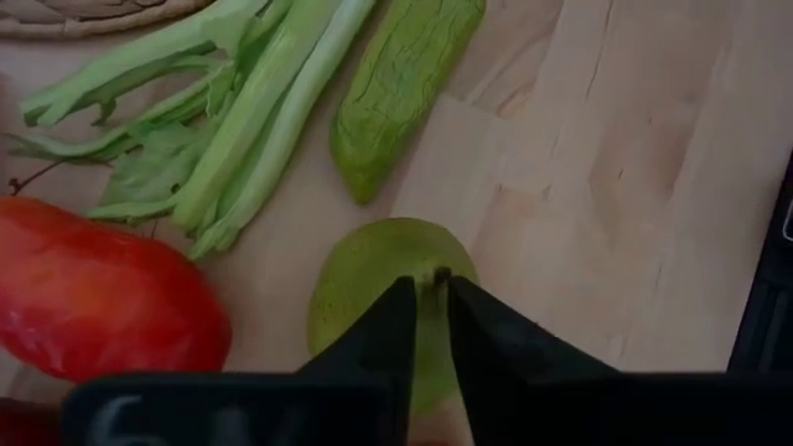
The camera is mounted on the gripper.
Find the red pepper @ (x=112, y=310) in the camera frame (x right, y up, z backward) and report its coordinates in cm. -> (-10.4, -3.0, -14.4)
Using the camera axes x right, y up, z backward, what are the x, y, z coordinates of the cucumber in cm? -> (1.2, 8.8, -18.1)
